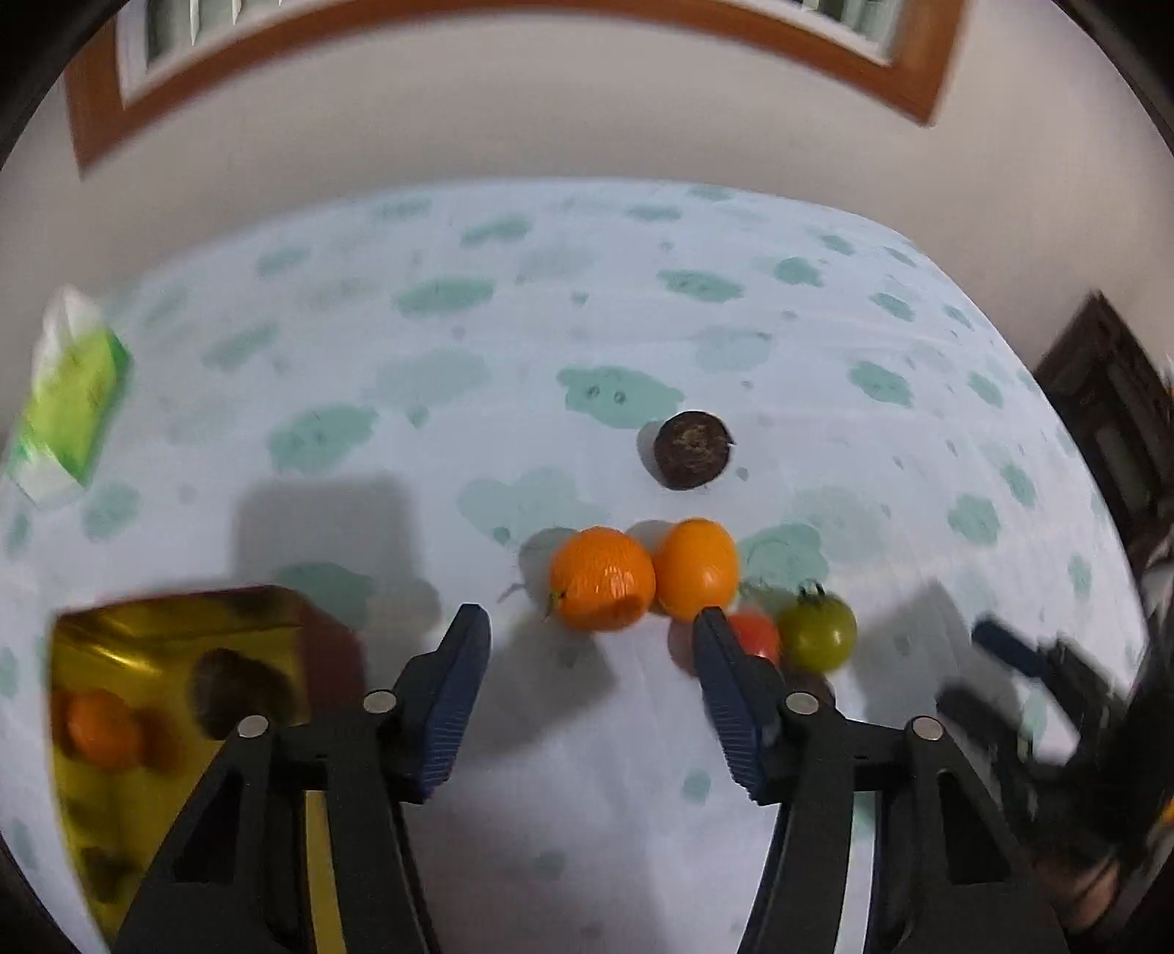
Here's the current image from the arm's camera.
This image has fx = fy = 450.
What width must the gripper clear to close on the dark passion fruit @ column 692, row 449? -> 38 mm.
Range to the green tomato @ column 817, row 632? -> 150 mm.
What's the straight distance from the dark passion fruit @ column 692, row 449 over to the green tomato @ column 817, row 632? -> 97 mm.
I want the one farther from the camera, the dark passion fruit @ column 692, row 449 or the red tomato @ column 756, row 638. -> The dark passion fruit.
